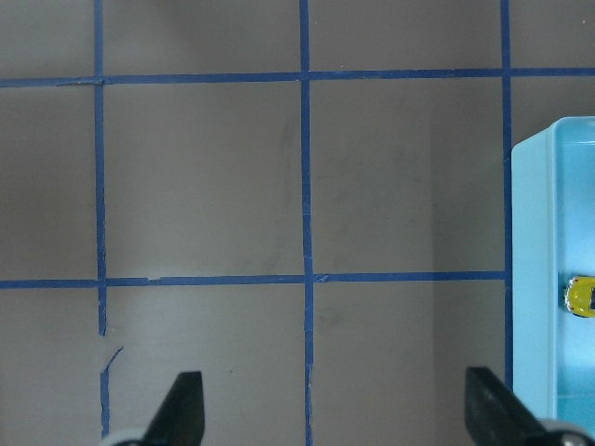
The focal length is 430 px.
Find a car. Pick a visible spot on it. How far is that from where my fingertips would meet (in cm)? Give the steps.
Where the fingertips would meet: pixel (332, 381), depth ≈ 16.0 cm
Car: pixel (579, 295), depth ≈ 48.7 cm
Ahead = object depth − fingertip depth = 48.7 − 16.0 = 32.7 cm
Right of the fingertips ≈ 30.4 cm
Down from the fingertips ≈ 2.5 cm
Total distance = √(ahead² + right² + down²) = √(32.7² + 30.4² + 2.5²) = 44.7 cm
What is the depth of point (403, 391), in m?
0.517
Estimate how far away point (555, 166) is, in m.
0.410
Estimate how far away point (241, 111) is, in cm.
50.8
